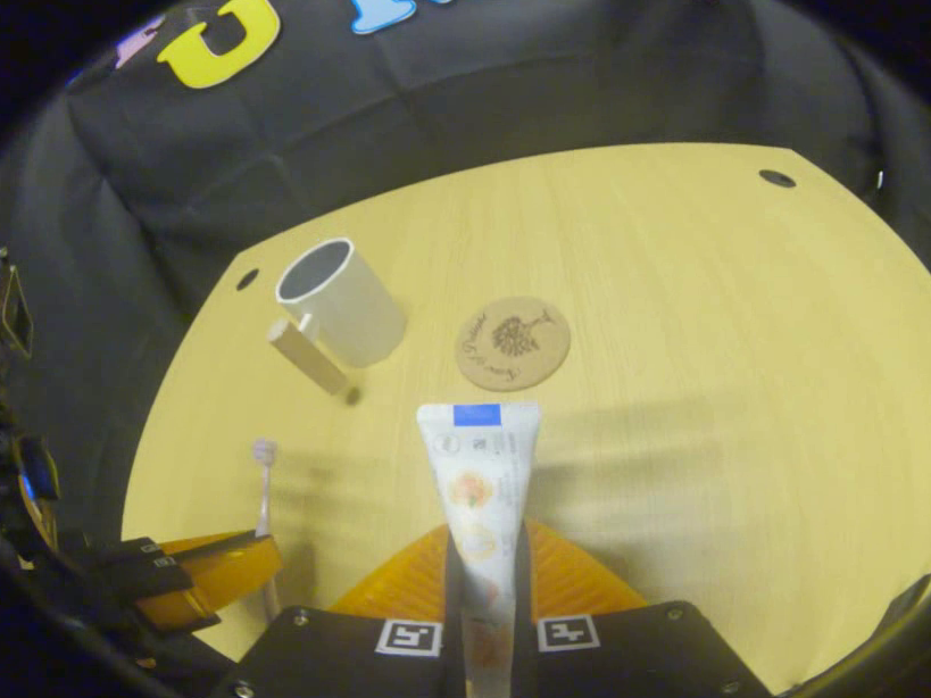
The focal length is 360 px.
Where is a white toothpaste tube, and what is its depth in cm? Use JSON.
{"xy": [480, 437], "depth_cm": 10.8}
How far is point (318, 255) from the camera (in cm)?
27.9
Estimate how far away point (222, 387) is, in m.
0.365
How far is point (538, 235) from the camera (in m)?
0.356
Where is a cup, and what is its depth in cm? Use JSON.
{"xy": [333, 295], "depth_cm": 24.5}
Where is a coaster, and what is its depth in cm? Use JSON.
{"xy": [515, 332], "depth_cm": 28.6}
